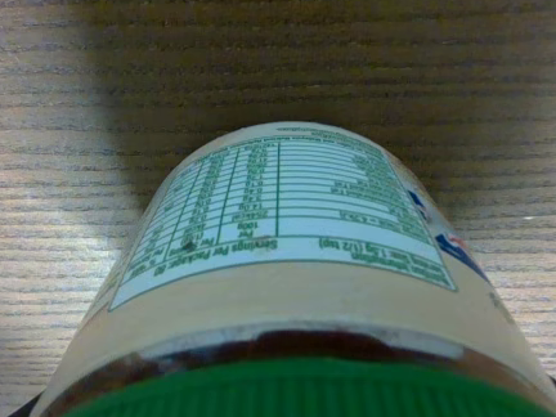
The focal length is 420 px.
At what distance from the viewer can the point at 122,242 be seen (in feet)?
0.337

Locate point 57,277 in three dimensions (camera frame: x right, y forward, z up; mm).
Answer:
(-57, 108, -18)

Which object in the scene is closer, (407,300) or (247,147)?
(407,300)

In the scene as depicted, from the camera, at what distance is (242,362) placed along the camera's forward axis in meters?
0.043

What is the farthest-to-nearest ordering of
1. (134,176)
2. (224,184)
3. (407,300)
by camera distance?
(134,176), (224,184), (407,300)

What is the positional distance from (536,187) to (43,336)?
134mm

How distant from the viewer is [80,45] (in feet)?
0.266

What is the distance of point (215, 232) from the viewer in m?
0.060

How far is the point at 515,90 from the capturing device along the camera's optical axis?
0.083 m

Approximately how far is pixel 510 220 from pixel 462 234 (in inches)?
0.44

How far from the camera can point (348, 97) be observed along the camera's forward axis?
0.278ft

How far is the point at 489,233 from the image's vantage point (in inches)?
3.90

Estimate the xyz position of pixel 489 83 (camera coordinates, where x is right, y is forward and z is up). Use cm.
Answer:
(4.3, 8.3, 2.5)

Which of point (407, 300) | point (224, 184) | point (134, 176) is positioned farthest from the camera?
point (134, 176)

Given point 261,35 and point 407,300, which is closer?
point 407,300

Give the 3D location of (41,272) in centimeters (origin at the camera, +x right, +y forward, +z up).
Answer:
(-6.0, 10.7, -1.6)

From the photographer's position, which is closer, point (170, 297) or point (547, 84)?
point (170, 297)

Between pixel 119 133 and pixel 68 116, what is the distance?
1.1 centimetres

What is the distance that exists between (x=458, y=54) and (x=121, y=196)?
78mm

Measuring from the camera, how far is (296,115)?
0.285 ft

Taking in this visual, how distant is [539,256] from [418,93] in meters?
0.054

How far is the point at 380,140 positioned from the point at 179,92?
0.043 m

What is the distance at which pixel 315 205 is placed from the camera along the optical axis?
0.062 m
